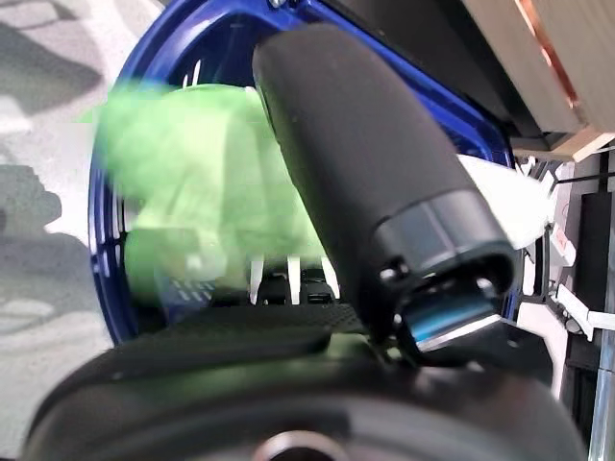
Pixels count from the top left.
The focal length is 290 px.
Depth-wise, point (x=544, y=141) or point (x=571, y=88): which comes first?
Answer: point (x=571, y=88)
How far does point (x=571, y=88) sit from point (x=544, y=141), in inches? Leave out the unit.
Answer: 4
